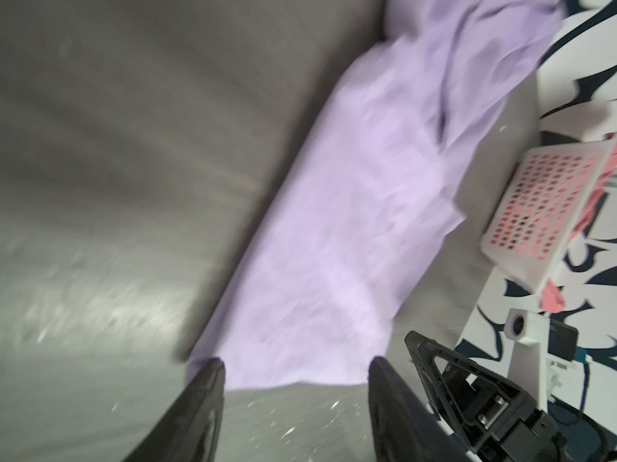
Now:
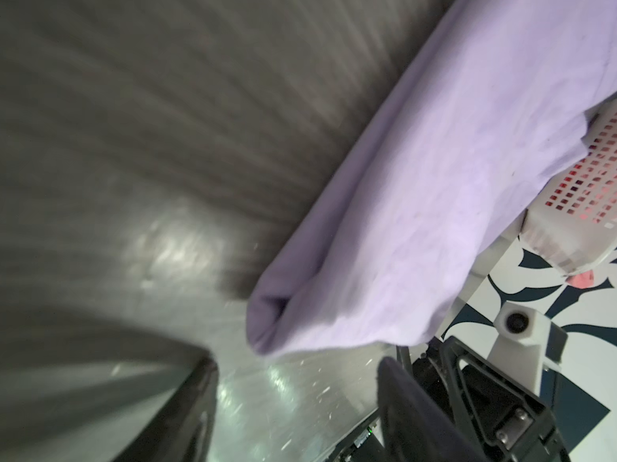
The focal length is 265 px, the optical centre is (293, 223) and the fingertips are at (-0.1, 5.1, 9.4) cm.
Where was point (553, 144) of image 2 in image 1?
[431, 216]
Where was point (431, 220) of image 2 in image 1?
[309, 297]
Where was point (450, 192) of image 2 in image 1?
[318, 278]
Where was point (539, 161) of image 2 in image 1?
[428, 228]
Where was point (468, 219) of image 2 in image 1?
[351, 288]
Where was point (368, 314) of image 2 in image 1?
[274, 364]
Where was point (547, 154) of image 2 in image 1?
[432, 222]
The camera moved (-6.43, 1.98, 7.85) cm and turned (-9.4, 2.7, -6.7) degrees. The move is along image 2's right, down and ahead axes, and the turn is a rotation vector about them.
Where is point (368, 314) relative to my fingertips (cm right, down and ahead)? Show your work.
Same point in image 1: (274, 364)
Lens distortion: small
Corrected for the turn = (274, 364) rotated by (9.4, -2.7, 6.7) degrees = (250, 309)
Disparity in x = 250 - 368 = -118 px
Pixels from centre = 250 - 293 = -43 px
Depth = (focal length · move right - pixels from centre · move ahead) / disparity = (265 · (-6.43) - (-43) · 7.85) / (-118) = (-1703.95 - (-337.55)) / (-118) = -1366.4 / (-118) = 11.6 cm
Right of the camera ≈ 3.3 cm
Down from the camera ≈ 3.7 cm
From the fingertips = (right, down, depth) - fingertips = (3.3, 3.7, 11.6) - (-0.1, 5.1, 9.4) = (3.4, -1.4, 2.2) cm
If I closed now, would that point be between the fingertips? no
